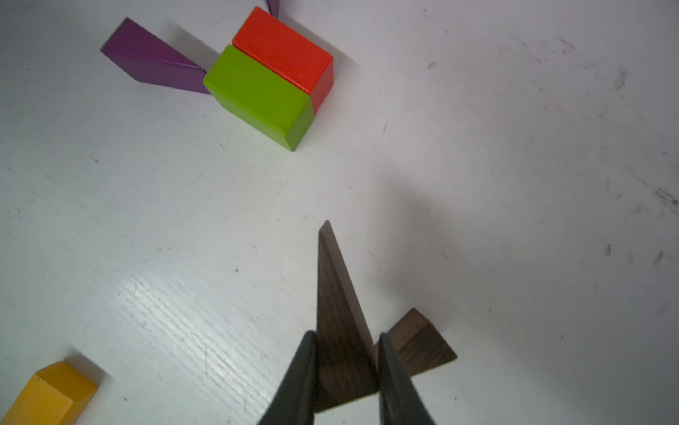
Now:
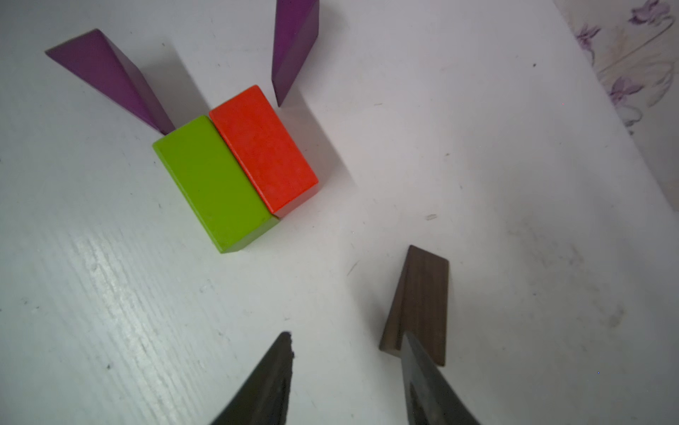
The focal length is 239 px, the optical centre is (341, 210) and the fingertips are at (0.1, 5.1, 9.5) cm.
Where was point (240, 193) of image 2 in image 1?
[280, 88]
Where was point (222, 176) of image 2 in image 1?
[261, 82]
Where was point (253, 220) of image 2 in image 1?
[298, 103]
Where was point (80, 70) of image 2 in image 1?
[129, 52]
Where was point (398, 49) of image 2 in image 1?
out of view
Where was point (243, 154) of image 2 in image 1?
[268, 59]
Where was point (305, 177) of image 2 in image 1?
[322, 56]
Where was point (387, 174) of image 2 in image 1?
[382, 47]
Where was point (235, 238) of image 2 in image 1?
[291, 121]
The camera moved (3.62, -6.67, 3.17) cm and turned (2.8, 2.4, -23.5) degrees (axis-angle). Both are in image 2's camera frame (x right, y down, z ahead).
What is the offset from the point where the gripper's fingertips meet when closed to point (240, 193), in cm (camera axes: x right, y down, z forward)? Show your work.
In image 1: (280, 88)
Lens distortion: small
With the camera's turn undone = (280, 88) rotated by (-2.8, -2.4, 23.5) degrees = (322, 86)
Disparity in y = 86 - 193 = -107 px
Pixels from centre = 86 - 210 = -124 px
Depth = (focal length · move down - pixels from centre · move ahead) / disparity = (239 · (-6.67) - (-124) · 3.17) / (-107) = (-1594.13 - (-393.08)) / (-107) = -1201.05 / (-107) = 11.2 cm
Right of the camera = (x - centre x) · depth / focal length = (240 - 341) · 11.2 / 239 = -4.7 cm
Down from the camera = (y - centre y) · depth / focal length = (193 - 210) · 11.2 / 239 = -0.8 cm
Offset = (right, down, depth) - fingertips = (-4.7, -0.8, 11.2) - (0.1, 5.1, 9.5) = (-4.8, -5.9, 1.7) cm
Would closing now pinch that exact spot? no
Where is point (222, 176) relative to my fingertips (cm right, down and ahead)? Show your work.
In image 1: (261, 82)
Lens distortion: small
With the camera's turn undone = (261, 82) rotated by (-2.8, -2.4, 23.5) degrees = (307, 73)
Disparity in y = 73 - 176 = -103 px
Pixels from centre = 73 - 210 = -137 px
Depth = (focal length · move down - pixels from centre · move ahead) / disparity = (239 · (-6.67) - (-137) · 3.17) / (-103) = (-1594.13 - (-434.29)) / (-103) = -1159.84 / (-103) = 11.3 cm
Right of the camera = (x - centre x) · depth / focal length = (222 - 341) · 11.3 / 239 = -5.6 cm
Down from the camera = (y - centre y) · depth / focal length = (176 - 210) · 11.3 / 239 = -1.6 cm
Offset = (right, down, depth) - fingertips = (-5.6, -1.6, 11.3) - (0.1, 5.1, 9.5) = (-5.7, -6.7, 1.8) cm
Would closing now pinch that exact spot? no
